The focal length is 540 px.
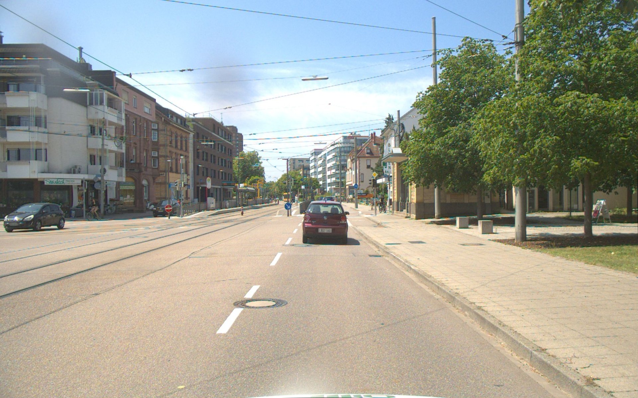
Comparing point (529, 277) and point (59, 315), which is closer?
point (59, 315)

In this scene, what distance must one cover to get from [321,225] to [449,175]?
11644 millimetres

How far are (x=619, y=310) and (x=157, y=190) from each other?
7779 centimetres

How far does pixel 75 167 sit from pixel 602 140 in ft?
149

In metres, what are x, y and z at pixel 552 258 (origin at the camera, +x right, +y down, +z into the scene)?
(5.16, 1.37, 12.15)

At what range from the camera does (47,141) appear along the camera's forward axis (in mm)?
46727

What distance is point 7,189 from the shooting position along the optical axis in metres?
47.0

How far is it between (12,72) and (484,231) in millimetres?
42453

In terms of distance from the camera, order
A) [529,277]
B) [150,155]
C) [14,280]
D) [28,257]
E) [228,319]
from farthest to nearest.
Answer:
[150,155] → [28,257] → [14,280] → [529,277] → [228,319]

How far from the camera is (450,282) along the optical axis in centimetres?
937

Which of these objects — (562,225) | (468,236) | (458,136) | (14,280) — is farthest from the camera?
(458,136)

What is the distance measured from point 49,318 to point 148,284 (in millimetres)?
2913

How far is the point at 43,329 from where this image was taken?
6530mm

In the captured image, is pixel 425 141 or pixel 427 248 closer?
pixel 427 248

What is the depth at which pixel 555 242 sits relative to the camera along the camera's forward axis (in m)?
16.7

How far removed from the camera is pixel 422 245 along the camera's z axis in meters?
16.7

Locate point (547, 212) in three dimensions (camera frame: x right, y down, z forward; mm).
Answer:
(14408, 1023, 34623)

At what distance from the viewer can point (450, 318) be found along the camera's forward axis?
23.1 ft

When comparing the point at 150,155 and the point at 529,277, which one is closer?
the point at 529,277

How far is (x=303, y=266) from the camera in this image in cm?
1237

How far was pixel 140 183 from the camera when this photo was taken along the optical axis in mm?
62264

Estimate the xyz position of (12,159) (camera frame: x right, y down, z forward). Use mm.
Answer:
(-28332, -3140, 48812)

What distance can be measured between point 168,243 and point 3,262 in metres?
6.26
